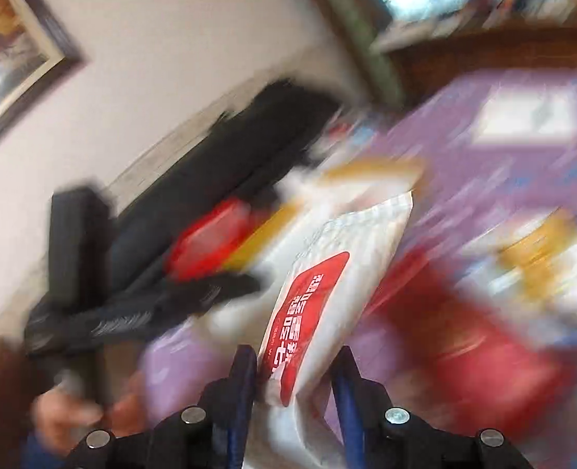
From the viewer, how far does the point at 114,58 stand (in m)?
1.17

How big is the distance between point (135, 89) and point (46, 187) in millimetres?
601

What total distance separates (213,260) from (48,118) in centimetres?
115.6

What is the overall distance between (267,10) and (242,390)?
191.5 centimetres

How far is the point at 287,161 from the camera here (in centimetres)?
134.6

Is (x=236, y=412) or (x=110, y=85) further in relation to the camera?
(x=110, y=85)

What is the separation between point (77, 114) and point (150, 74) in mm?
385

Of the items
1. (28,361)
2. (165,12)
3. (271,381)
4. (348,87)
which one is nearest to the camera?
(271,381)

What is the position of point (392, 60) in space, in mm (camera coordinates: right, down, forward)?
(494, -857, 1330)

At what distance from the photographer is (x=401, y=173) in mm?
375

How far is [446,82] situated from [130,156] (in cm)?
142.3

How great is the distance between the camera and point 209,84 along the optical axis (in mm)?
1427

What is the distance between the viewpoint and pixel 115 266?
1.12 metres

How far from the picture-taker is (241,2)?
4.580ft

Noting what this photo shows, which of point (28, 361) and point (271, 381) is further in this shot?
point (28, 361)

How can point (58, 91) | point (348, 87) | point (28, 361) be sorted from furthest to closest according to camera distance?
point (348, 87) → point (58, 91) → point (28, 361)

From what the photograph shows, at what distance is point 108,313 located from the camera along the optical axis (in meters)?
0.15

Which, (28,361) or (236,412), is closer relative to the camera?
(236,412)

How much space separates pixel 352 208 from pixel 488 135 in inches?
9.72

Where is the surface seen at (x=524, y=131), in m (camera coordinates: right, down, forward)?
(0.333, -0.160, 0.350)

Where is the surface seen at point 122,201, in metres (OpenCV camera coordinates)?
(-0.747, -0.166, 1.307)

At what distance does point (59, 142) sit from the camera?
1.13 metres

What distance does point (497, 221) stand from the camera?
268 millimetres
